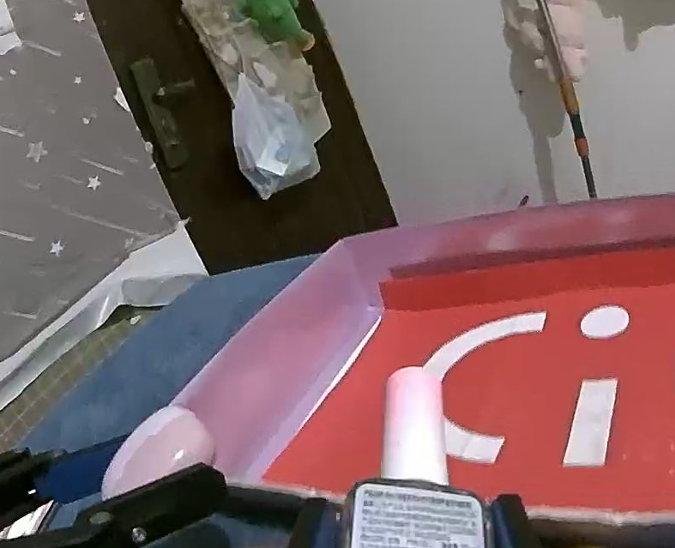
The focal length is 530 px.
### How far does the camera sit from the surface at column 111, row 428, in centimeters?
Somewhere near 46.9 centimeters.

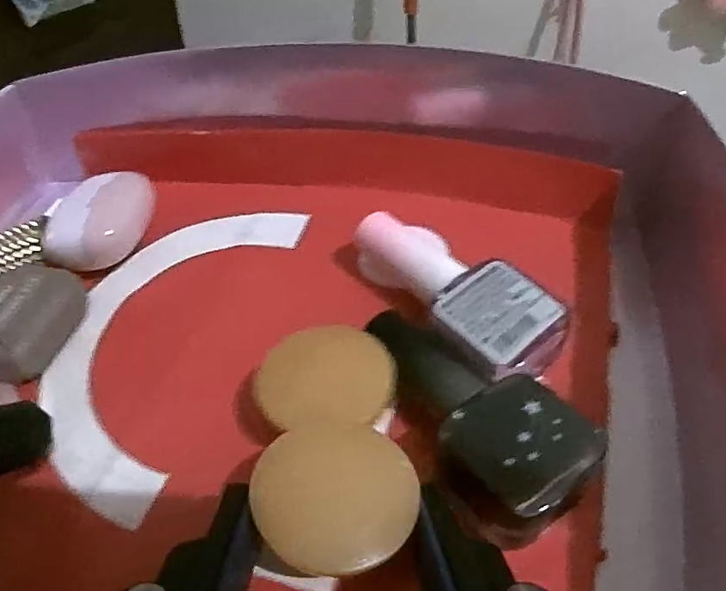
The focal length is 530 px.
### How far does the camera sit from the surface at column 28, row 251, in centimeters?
Somewhere near 18.9 centimeters.

